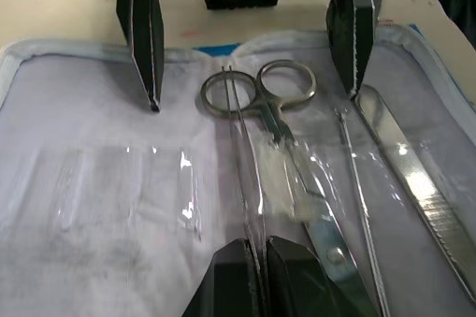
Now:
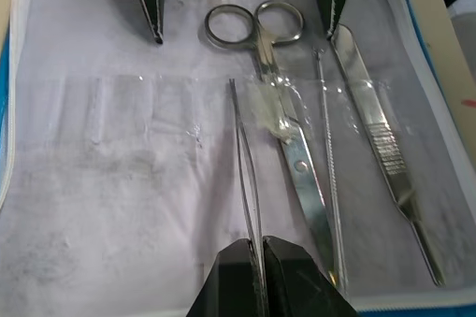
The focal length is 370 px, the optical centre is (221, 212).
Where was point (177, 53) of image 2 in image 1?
[175, 121]
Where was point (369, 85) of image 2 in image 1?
[409, 149]
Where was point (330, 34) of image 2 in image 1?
[354, 93]
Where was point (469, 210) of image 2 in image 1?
out of view
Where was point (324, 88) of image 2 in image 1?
[353, 154]
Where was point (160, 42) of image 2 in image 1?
[156, 110]
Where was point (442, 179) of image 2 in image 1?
out of view
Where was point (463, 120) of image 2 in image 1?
out of view
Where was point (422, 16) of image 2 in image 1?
[458, 72]
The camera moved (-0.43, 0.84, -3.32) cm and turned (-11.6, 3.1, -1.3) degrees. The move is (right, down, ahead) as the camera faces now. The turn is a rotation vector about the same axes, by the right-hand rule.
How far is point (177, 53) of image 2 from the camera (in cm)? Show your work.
Match in image 1: (175, 121)
Lens distortion: small
With the camera's turn undone = (175, 121) rotated by (11.6, -3.1, 1.3) degrees = (153, 34)
Disparity in x = 153 − 177 = -24 px
Pixels from centre = 153 − 221 = -68 px
Depth = (focal length × move right − pixels from centre × move ahead) ÷ disparity = (370 × (-0.43) − (-68) × (-3.32)) ÷ (-24) = (-159.1 − 225.76) ÷ (-24) = -384.86 ÷ (-24) = 16.0 cm
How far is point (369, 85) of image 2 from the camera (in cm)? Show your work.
Match in image 1: (409, 149)
Lens distortion: small
With the camera's turn undone = (409, 149) rotated by (11.6, -3.1, 1.3) degrees = (396, 75)
Disparity in x = 396 − 369 = 27 px
Pixels from centre = 396 − 221 = 175 px
Depth = (focal length × move right − pixels from centre × move ahead) ÷ disparity = (370 × (-0.43) − 175 × (-3.32)) ÷ 27 = (-159.1 − (-581)) ÷ 27 = 421.9 ÷ 27 = 15.6 cm
